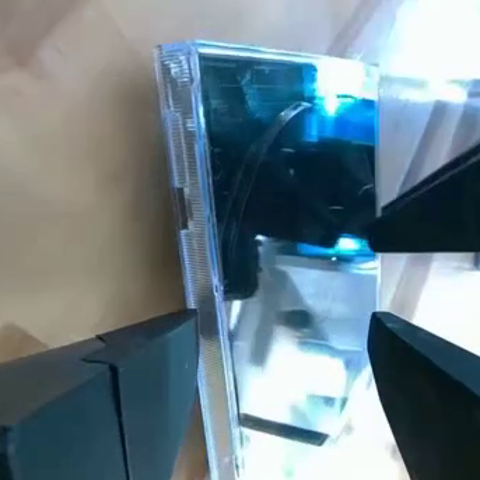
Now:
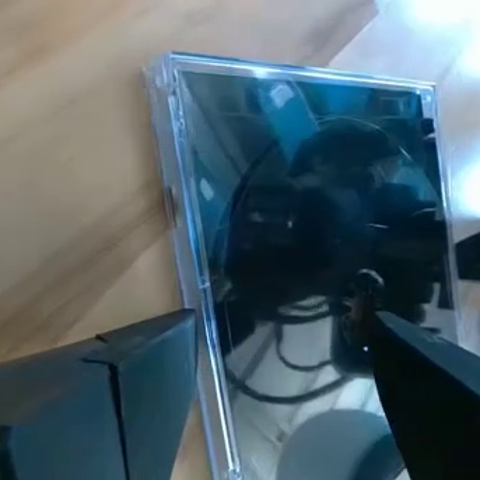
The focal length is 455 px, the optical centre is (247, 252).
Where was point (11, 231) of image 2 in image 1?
out of view
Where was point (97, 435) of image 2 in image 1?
on the gripper
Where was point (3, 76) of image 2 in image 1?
out of view
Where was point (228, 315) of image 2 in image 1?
moved
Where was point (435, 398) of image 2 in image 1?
on the gripper
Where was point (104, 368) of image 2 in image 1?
on the gripper
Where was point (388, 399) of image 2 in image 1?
on the gripper
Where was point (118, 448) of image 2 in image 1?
on the gripper
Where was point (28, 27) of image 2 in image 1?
out of view
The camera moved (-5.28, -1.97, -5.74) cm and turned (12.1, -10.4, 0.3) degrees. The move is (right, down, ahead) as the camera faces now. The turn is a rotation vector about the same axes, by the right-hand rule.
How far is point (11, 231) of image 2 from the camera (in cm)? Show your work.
In image 1: out of view, so can't triangulate
Depth: about 8.7 cm
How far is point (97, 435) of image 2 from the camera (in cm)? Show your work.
In image 1: it moves with the camera, so can't triangulate
Depth: about 5.3 cm
